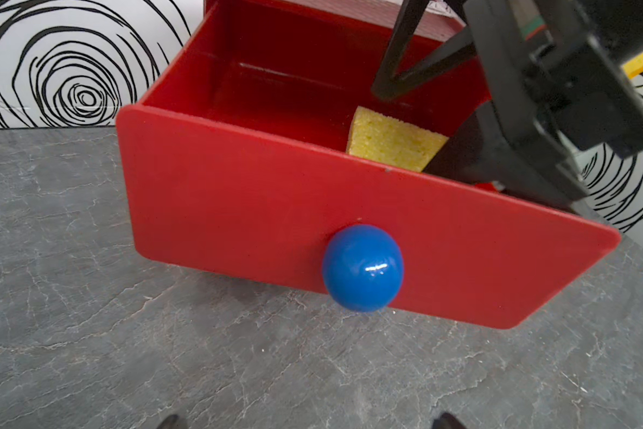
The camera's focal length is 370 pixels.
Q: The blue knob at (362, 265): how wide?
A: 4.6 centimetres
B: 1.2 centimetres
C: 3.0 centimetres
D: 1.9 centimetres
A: C: 3.0 centimetres
